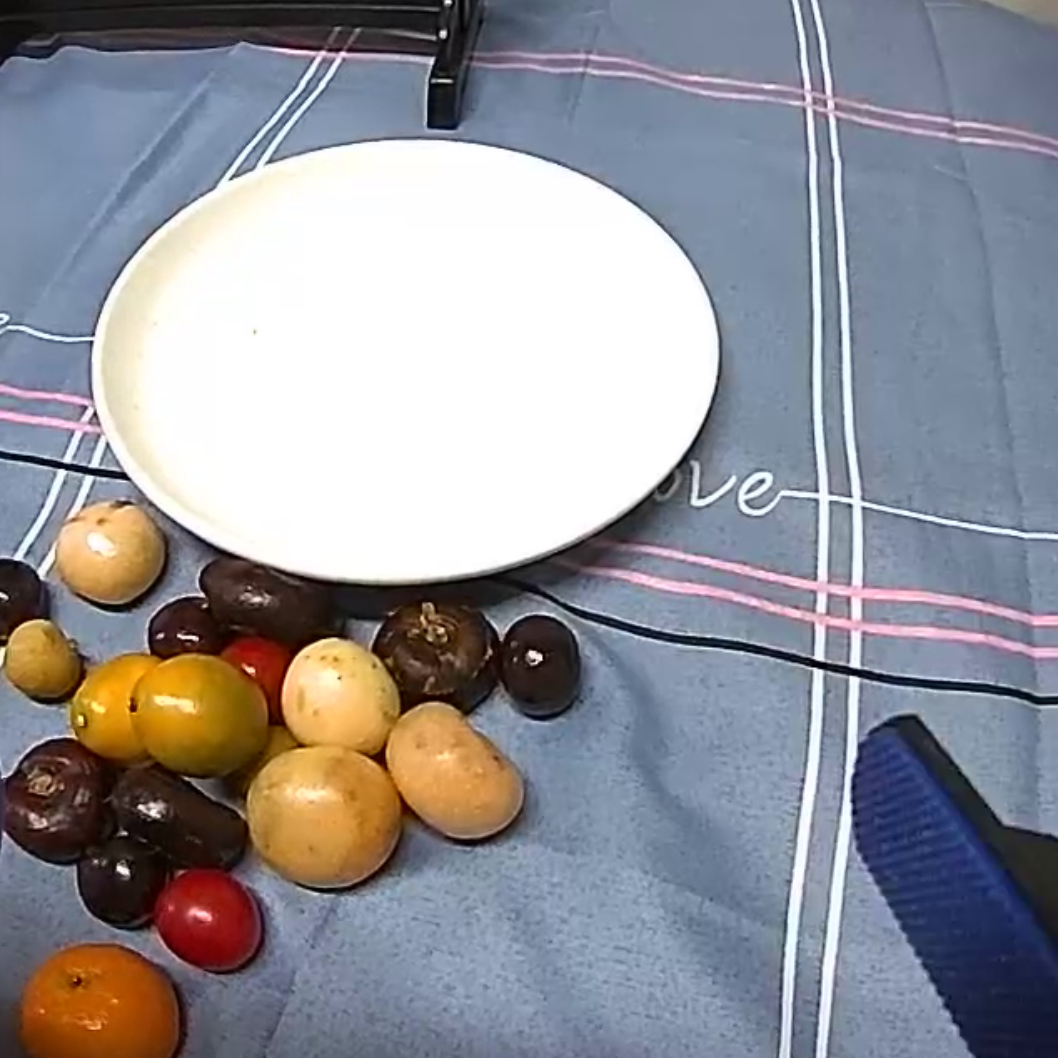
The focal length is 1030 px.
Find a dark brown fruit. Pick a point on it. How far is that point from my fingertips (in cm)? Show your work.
Where the fingertips would meet: at (441, 720), depth: about 12.9 cm
Dark brown fruit: at (541, 661), depth: about 32.7 cm
Ahead = object depth - fingertip depth = 32.7 - 12.9 = 19.8 cm
Right of the fingertips: about 3.4 cm
Down from the fingertips: about 3.6 cm
Straight-line distance = sqrt(ahead^2 + right^2 + down^2) = sqrt(19.8^2 + 3.4^2 + 3.6^2) = 20.4 cm
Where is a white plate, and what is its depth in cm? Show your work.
Location: (403, 361)
Opposite edges: (94, 386), (718, 338)
Span in the image = sqrt((718 - 94)^2 + (386 - 338)^2) = 626 px
Actual span: about 25.7 cm
Distance = focal length * actual span / span in the image = 1030 * 25.7 / 626 = 42.3 cm
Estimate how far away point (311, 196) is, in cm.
49.5
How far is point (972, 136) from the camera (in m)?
0.526
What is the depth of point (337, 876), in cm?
28.4
